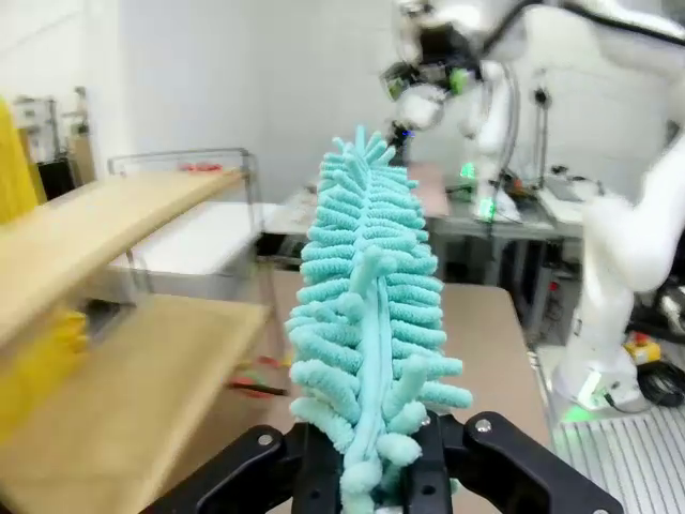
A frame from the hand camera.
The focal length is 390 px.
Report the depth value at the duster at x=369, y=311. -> 0.12 meters
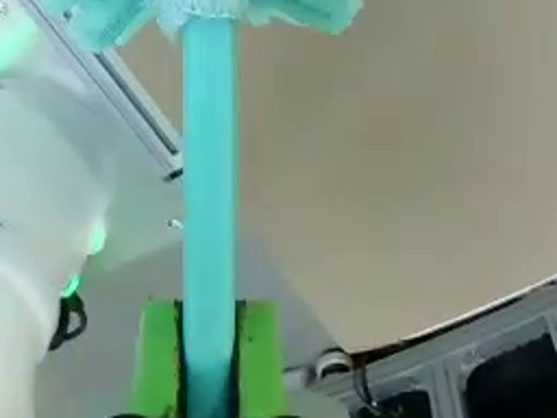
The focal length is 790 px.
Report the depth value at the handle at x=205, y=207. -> 0.13 meters
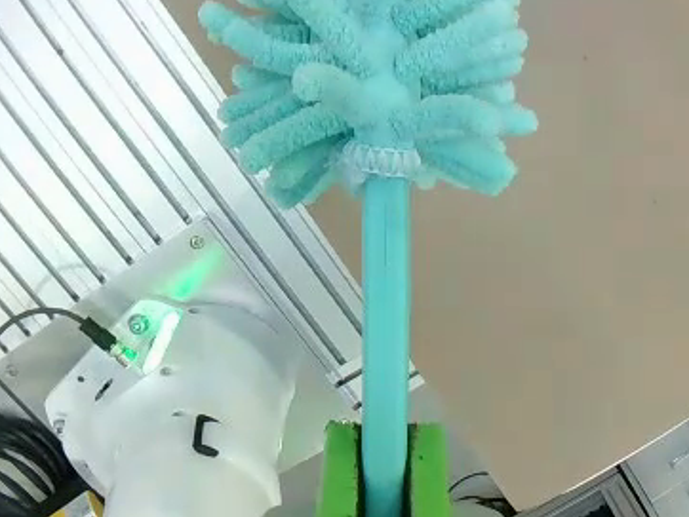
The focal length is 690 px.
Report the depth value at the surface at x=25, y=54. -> 0.46 meters
